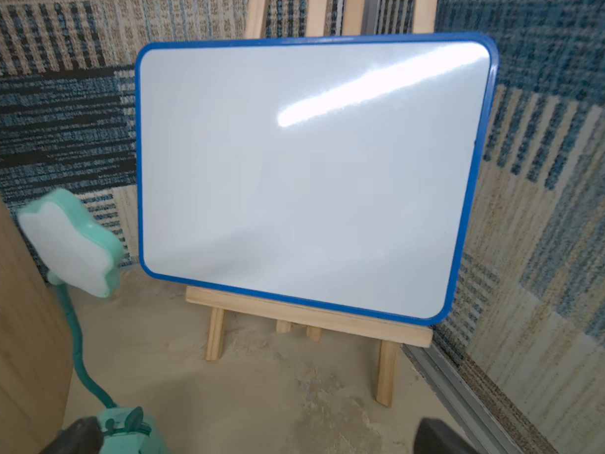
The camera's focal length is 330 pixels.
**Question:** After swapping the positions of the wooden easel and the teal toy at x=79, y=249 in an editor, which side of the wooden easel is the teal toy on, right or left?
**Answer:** right

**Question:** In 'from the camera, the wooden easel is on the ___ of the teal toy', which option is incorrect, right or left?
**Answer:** left

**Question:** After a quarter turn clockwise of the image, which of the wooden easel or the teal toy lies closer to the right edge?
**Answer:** the teal toy

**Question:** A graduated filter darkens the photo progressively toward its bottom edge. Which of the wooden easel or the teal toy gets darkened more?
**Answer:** the wooden easel

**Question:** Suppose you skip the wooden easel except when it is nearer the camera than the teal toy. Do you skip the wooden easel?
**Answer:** yes

